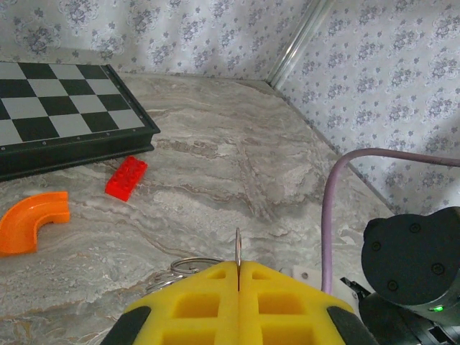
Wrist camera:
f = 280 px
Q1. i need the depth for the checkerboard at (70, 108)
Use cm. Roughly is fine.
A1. 39 centimeters

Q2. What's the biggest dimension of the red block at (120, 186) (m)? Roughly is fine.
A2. 0.06 meters

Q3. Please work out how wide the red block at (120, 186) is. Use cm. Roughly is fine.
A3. 3 centimeters

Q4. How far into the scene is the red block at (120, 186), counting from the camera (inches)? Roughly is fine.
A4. 15 inches

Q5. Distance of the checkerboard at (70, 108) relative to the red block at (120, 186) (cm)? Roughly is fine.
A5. 14 centimeters

